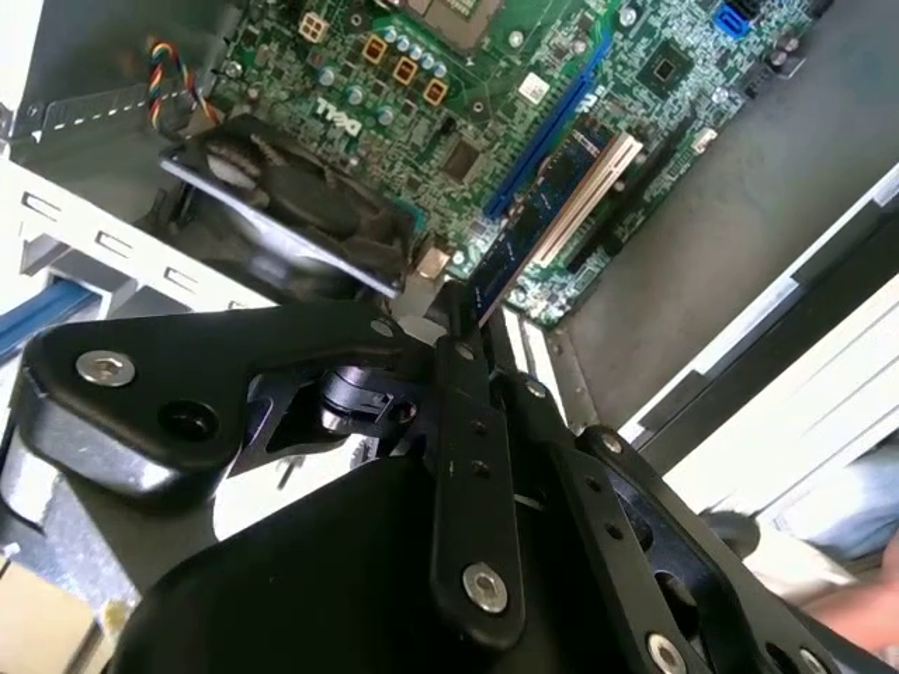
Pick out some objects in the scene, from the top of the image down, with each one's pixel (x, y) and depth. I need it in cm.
1. multicolored wire cable: [160, 51]; 23.0 cm
2. green motherboard: [431, 104]; 30.0 cm
3. black cooling fan: [308, 225]; 21.0 cm

